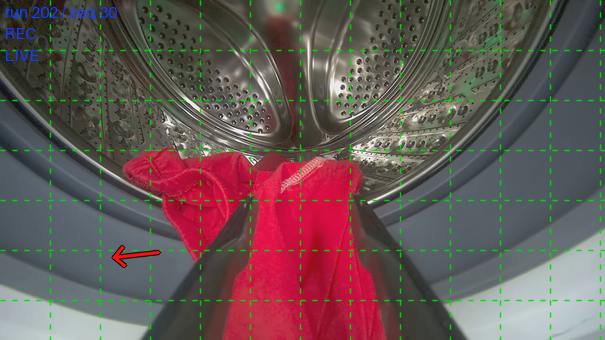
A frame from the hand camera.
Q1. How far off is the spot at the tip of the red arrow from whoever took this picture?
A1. 15.0 cm

